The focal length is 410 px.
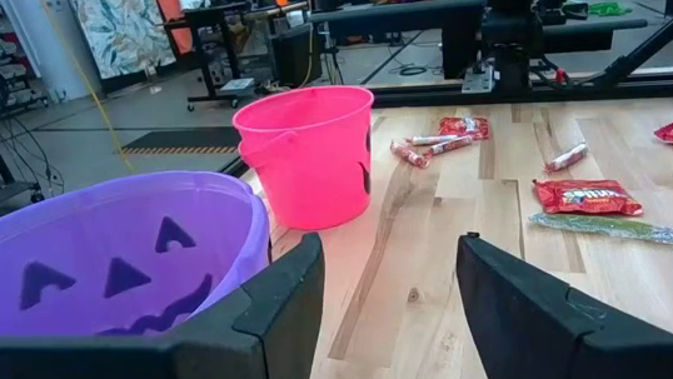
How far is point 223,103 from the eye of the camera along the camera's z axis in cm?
446.5

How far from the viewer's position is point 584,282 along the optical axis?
11.64 inches

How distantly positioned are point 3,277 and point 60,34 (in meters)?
6.029

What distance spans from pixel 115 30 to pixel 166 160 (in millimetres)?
3479

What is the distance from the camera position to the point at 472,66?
2.708ft

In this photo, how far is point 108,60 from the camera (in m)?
5.583

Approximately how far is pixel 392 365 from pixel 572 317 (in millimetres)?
221

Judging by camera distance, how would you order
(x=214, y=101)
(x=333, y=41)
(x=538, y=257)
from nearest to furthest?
(x=538, y=257) → (x=333, y=41) → (x=214, y=101)

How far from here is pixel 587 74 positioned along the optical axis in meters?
0.697

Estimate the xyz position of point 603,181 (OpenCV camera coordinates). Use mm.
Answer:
(274, -8, 401)

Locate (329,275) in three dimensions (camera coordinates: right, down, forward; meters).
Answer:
(-0.006, 0.074, 0.353)

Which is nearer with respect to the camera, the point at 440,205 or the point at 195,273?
the point at 195,273

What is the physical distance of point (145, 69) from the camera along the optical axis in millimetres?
5923

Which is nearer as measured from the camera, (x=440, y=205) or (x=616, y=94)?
(x=440, y=205)

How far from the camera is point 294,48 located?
15.114ft

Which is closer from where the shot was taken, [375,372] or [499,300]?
[499,300]

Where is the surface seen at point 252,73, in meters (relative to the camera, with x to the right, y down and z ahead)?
(-1.050, -1.455, 5.084)

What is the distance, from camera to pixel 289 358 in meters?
0.074

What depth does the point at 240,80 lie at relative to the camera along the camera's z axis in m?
4.817

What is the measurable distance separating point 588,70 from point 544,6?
5.95 inches

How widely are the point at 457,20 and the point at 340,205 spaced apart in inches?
28.91

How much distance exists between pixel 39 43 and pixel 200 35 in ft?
6.597

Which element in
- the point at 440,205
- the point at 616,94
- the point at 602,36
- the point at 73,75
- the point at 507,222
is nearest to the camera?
the point at 507,222
